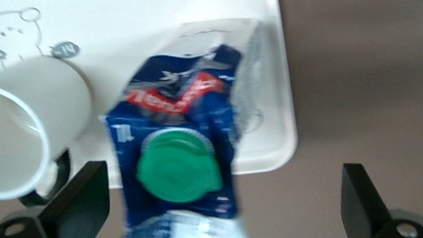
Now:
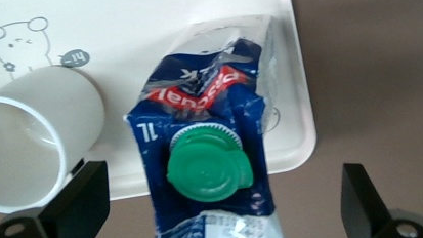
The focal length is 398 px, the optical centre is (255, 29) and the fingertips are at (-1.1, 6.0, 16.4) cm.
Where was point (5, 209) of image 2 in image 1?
out of view
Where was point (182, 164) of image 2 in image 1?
[154, 166]
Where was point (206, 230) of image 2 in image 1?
[173, 228]
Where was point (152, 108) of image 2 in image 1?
[129, 110]
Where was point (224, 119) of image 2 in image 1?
[197, 125]
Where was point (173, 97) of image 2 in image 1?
[151, 100]
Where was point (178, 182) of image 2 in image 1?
[149, 182]
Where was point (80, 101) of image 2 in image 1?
[67, 92]
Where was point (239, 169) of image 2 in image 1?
[207, 173]
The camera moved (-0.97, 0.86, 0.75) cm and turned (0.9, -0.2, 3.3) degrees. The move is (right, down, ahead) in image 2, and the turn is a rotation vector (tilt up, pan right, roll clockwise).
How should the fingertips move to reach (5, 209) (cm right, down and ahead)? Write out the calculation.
Match in image 1: out of view, so can't triangulate
Depth ≈ 29.6 cm
Right of the camera ≈ -18.9 cm
Down from the camera ≈ 13.6 cm
From the fingertips = (right, down, depth) - fingertips = (-18.9, 13.6, 29.6) - (-1.1, 6.0, 16.4) = (-17.8, 7.6, 13.2) cm
Between the fingers? no
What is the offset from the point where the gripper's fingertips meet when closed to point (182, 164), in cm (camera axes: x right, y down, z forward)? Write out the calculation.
Match in image 1: (154, 166)
Lens distortion: small
Corrected for the turn = (154, 166) rotated by (-0.9, 0.2, -3.3) degrees = (163, 178)
Disparity in x = 163 - 182 = -19 px
Pixels from centre = 163 - 255 = -92 px
Depth = (focal length · move right - pixels from centre · move ahead) / disparity = (398 · (-0.97) - (-92) · 0.75) / (-19) = (-386.06 - (-69)) / (-19) = -317.06 / (-19) = 16.7 cm
Right of the camera = (x - centre x) · depth / focal length = (182 - 255) · 16.7 / 398 = -3.1 cm
Down from the camera = (y - centre y) · depth / focal length = (164 - 29) · 16.7 / 398 = 5.7 cm
From the fingertips = (right, down, depth) - fingertips = (-3.1, 5.7, 16.7) - (-1.1, 6.0, 16.4) = (-2.0, -0.3, 0.3) cm
Between the fingers? yes
